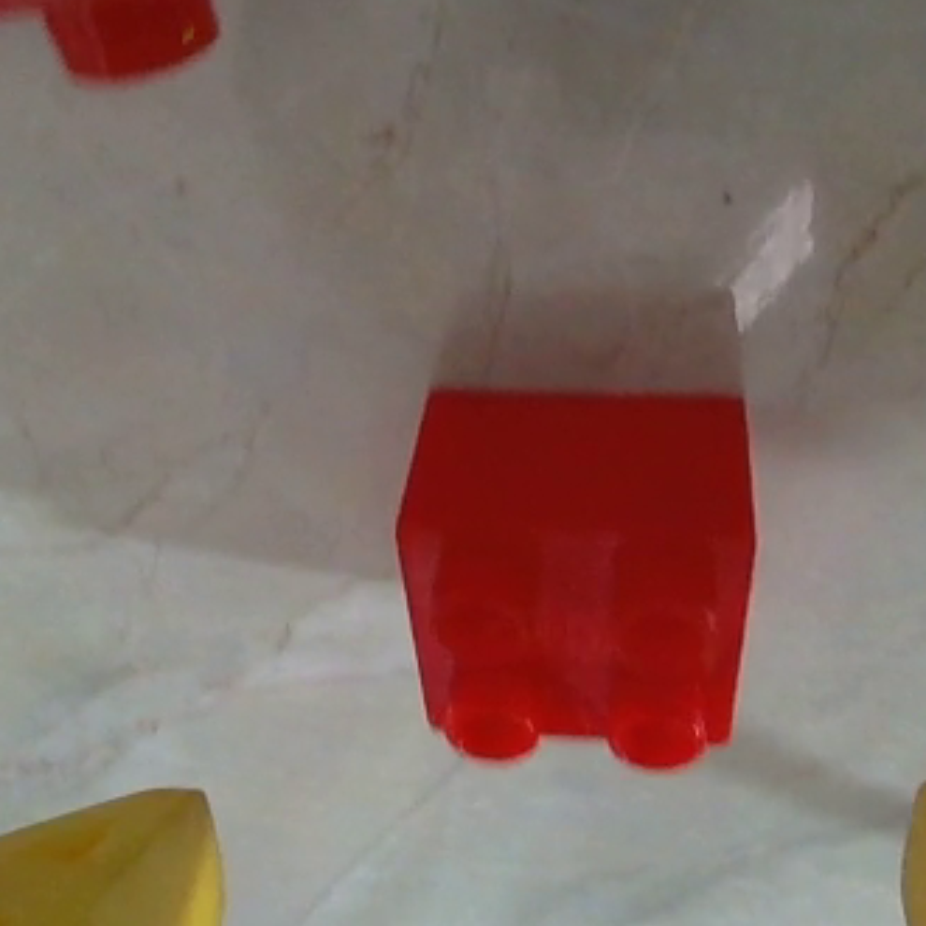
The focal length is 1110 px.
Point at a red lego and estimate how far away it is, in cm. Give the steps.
Position in the image: (576, 576)
Edges: (401, 576), (749, 583)
Apparent size = √((749 − 401)² + (583 − 576)²) = 348 px
Real size ≈ 3.1 cm
Depth = focal length × real size / apparent size = 1110 × 3.1 / 348 = 9.9 cm
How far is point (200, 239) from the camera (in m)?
0.10
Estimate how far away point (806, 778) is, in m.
0.15
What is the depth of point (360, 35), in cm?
8.7
